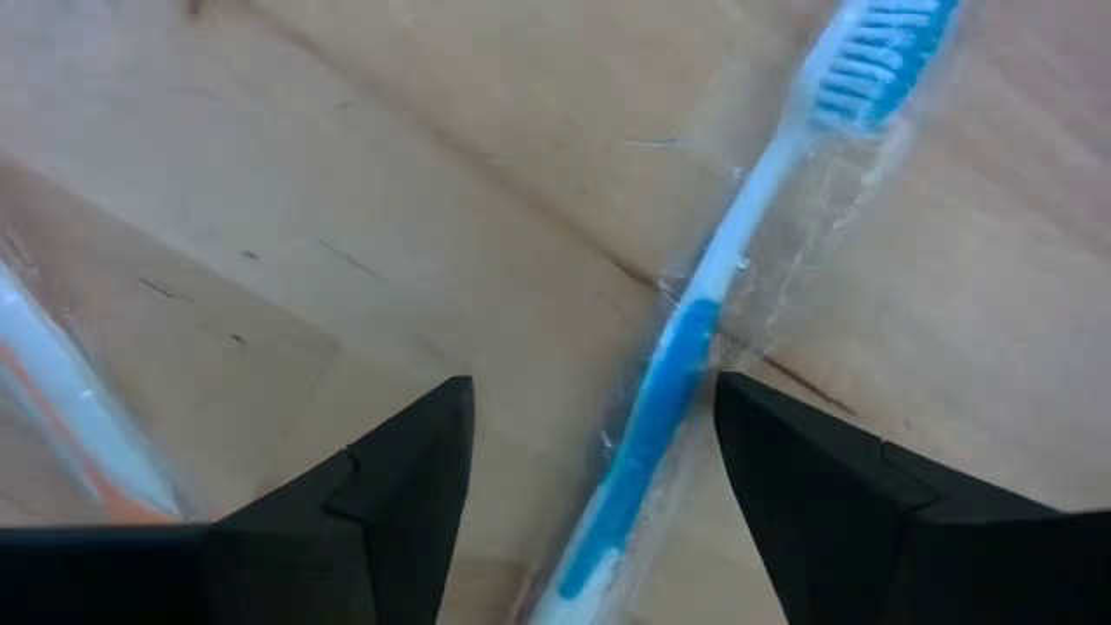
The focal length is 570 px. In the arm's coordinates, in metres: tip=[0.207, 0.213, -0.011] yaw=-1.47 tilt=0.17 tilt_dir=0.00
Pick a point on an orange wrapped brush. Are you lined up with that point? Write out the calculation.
Orange wrapped brush: at (70, 417)
Where the gripper would land: (607, 403)
Gap right in the picture ~ -0.100 m
Gap up in the picture ~ -0.001 m
Picture right, in the arm's axes = (cos(yaw), sin(yaw)) = (cos(-1.47), sin(-1.47)) = (0.101, -0.995)
Picture up, in the arm's axes = (-sin(yaw), cos(yaw)) = (0.995, 0.101)
Move = gap right * picture right + gap up * picture up = -0.100 * (0.101, -0.995) + (-0.001) * (0.995, 0.101) = (-0.011, 0.099) m
Goal = tip + move = (0.207, 0.213) + (-0.011, 0.099) = (0.196, 0.312) m
Distance to move = sqrt((-0.011)**2 + 0.099**2) = 0.100 m
Lined up (within 0.02 m)? 0.100 >= 0.02, so no
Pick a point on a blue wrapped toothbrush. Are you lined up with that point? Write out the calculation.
Blue wrapped toothbrush: at (695, 339)
Where the gripper would land: (607, 403)
Gap right in the picture ~ 0.015 m
Gap up in the picture ~ 0.014 m
Picture right, in the arm's axes = (cos(yaw), sin(yaw)) = (cos(-1.47), sin(-1.47)) = (0.101, -0.995)
Picture up, in the arm's axes = (-sin(yaw), cos(yaw)) = (0.995, 0.101)
Move = gap right * picture right + gap up * picture up = 0.015 * (0.101, -0.995) + 0.014 * (0.995, 0.101) = (0.015, -0.014) m
Goal = tip + move = (0.207, 0.213) + (0.015, -0.014) = (0.222, 0.199) m
Distance to move = sqrt(0.015**2 + (-0.014)**2) = 0.021 m
Lined up (within 0.02 m)? 0.021 >= 0.02, so no
